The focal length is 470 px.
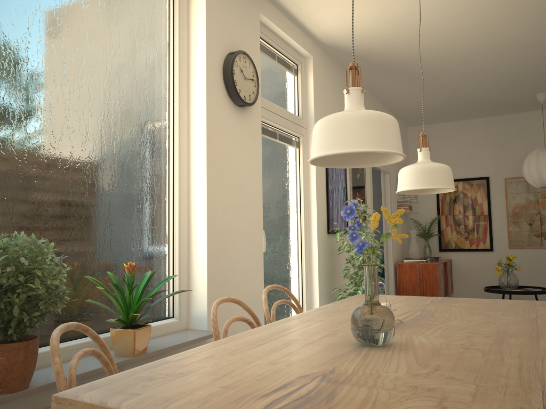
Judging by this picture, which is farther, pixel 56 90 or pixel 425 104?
pixel 425 104

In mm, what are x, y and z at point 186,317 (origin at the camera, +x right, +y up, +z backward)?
(-510, -692, -2803)

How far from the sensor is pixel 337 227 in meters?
4.66

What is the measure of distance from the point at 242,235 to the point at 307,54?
2054 millimetres

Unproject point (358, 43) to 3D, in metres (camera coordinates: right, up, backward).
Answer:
(0.81, 1.49, -4.49)

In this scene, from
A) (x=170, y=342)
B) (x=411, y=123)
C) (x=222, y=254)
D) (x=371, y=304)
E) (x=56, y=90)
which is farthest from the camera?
(x=411, y=123)

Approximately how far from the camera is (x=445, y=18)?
4.00 m

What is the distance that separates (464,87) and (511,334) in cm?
511

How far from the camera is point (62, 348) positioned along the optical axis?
2063mm

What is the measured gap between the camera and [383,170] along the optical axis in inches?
250

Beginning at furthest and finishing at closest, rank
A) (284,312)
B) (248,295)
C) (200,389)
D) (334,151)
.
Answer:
1. (284,312)
2. (248,295)
3. (334,151)
4. (200,389)

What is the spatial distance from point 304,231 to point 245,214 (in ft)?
3.78

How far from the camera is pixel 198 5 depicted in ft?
9.66

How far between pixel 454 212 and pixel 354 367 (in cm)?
690

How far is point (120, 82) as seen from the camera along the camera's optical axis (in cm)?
249

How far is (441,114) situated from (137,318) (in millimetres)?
6031

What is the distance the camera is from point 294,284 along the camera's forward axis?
13.2ft

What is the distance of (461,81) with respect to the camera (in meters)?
5.60

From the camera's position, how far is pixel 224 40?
3.08 metres

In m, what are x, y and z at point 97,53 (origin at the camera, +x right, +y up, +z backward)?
(-0.88, 0.74, -2.37)

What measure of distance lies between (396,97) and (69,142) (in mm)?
4891

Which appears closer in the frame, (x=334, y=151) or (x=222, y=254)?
(x=334, y=151)

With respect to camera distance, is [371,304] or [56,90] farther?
[56,90]
